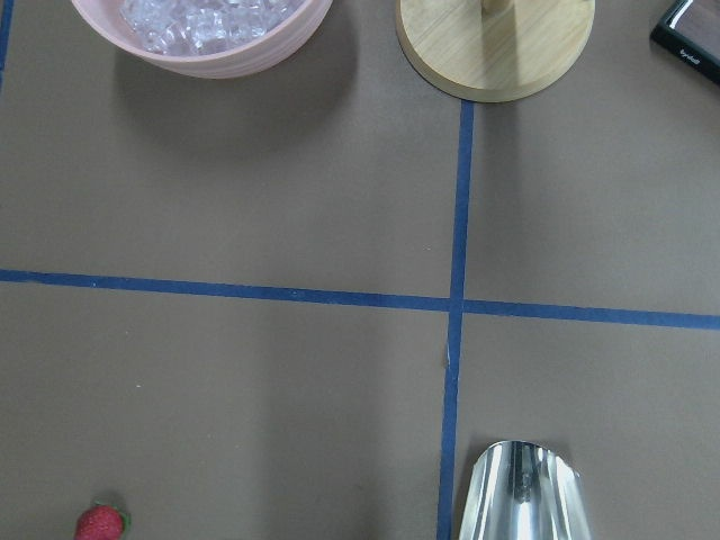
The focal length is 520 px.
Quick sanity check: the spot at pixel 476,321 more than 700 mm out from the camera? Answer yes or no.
no
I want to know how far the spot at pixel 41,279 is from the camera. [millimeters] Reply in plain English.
The spot at pixel 41,279 sits 429 mm from the camera.
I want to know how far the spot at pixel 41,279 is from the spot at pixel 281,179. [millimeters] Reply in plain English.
The spot at pixel 41,279 and the spot at pixel 281,179 are 217 mm apart.
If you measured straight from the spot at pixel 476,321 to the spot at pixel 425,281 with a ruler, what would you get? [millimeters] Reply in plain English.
In the real scene, the spot at pixel 476,321 and the spot at pixel 425,281 are separated by 48 mm, point to point.
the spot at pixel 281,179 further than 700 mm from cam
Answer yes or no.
no
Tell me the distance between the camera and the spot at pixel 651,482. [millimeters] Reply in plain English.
From where the picture was taken, the spot at pixel 651,482 is about 371 mm away.
